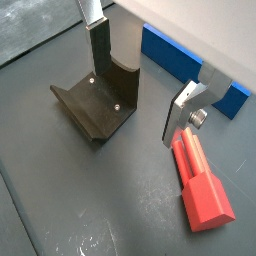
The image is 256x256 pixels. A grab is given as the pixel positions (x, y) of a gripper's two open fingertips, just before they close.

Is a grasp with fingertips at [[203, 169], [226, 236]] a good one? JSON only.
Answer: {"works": true}

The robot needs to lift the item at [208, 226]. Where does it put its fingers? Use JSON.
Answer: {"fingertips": [[195, 161], [228, 250]]}

